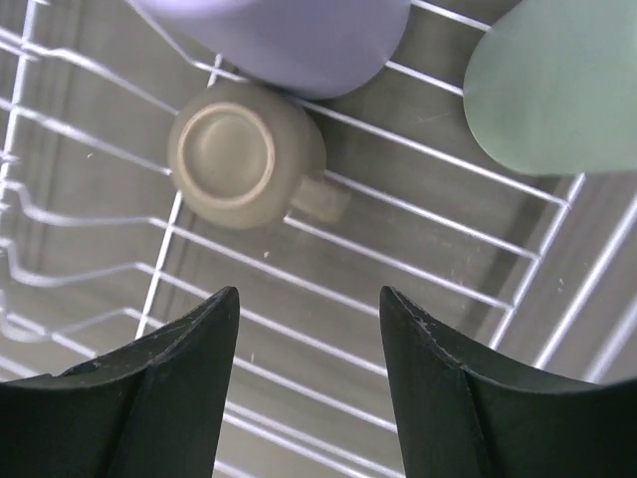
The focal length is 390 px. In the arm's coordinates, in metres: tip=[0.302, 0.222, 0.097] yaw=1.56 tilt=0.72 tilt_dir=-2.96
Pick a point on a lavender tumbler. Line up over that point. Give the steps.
Lavender tumbler: at (332, 52)
Going straight down, the gripper lands at: (333, 253)
Gap right in the picture ≈ 0.009 m
Gap up in the picture ≈ 0.083 m
Picture right, in the arm's axes = (cos(yaw), sin(yaw)) = (cos(1.56), sin(1.56)) = (0.011, 1.000)
Picture up, in the arm's axes = (-sin(yaw), cos(yaw)) = (-1.000, 0.011)
Move = gap right × picture right + gap up × picture up = 0.009 × (0.011, 1.000) + 0.083 × (-1.000, 0.011) = (-0.083, 0.010) m
Target = tip + move = (0.302, 0.222) + (-0.083, 0.010) = (0.219, 0.232) m
Distance to move = √((-0.083)² + 0.010²) = 0.084 m
Lined up to begin with (within 0.02 m)? 0.084 ≥ 0.02, so no
